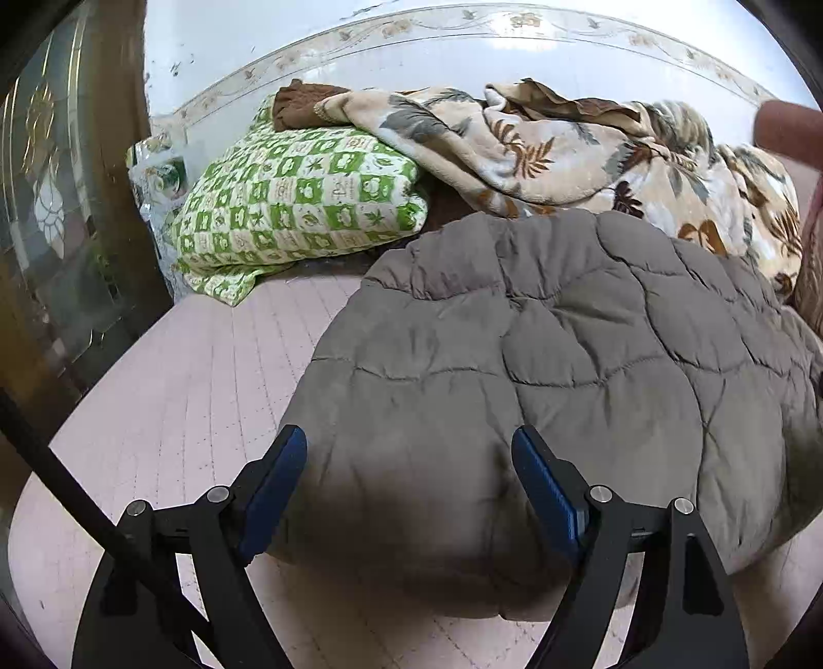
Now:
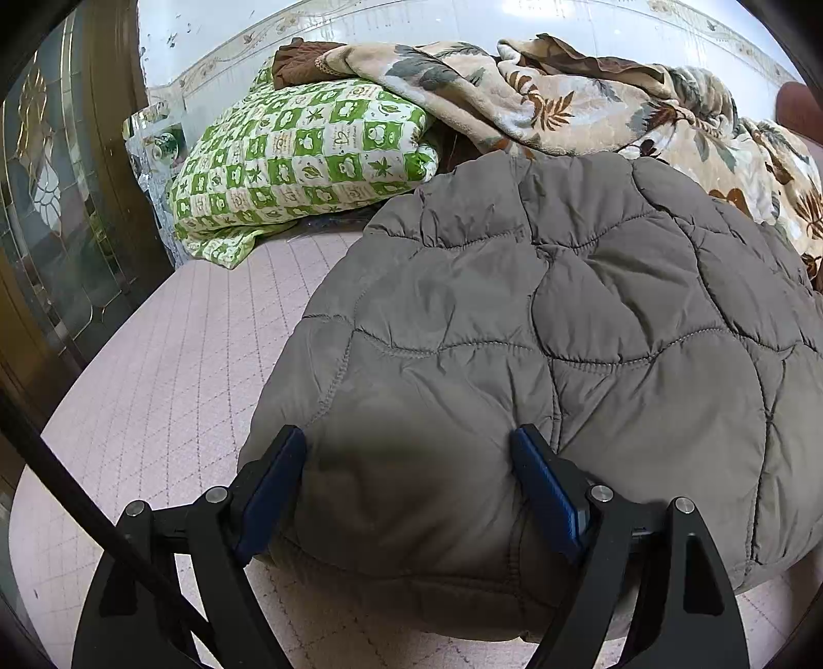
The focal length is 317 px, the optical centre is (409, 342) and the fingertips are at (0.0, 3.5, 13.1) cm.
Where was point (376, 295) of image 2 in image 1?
[373, 340]
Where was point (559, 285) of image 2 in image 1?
[525, 327]
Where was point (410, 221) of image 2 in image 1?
[402, 275]
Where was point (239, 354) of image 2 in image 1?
[248, 388]
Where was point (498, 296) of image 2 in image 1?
[474, 335]
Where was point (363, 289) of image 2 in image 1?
[362, 335]
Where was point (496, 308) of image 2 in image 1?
[471, 345]
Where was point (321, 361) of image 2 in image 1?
[328, 394]
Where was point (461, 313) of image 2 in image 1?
[443, 349]
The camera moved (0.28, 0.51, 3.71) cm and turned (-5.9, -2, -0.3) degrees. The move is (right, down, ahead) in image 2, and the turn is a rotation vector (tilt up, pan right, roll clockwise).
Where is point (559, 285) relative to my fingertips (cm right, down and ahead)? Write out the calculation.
Same point in image 1: (525, 327)
Lens distortion: too large to triangulate
Estimated depth ≈ 14.1 cm
Right of the camera ≈ 7.3 cm
Down from the camera ≈ -2.8 cm
Offset = (right, down, depth) − fingertips = (7.3, -2.8, 14.1) − (0.0, 3.5, 13.1) = (7.3, -6.3, 1.0) cm
Between the fingers? no
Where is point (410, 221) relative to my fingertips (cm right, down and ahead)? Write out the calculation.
Same point in image 1: (402, 275)
Lens distortion: too large to triangulate
Estimated depth ≈ 22.0 cm
Right of the camera ≈ 0.1 cm
Down from the camera ≈ -8.9 cm
Offset = (right, down, depth) − fingertips = (0.1, -8.9, 22.0) − (0.0, 3.5, 13.1) = (0.1, -12.4, 8.9) cm
Between the fingers? no
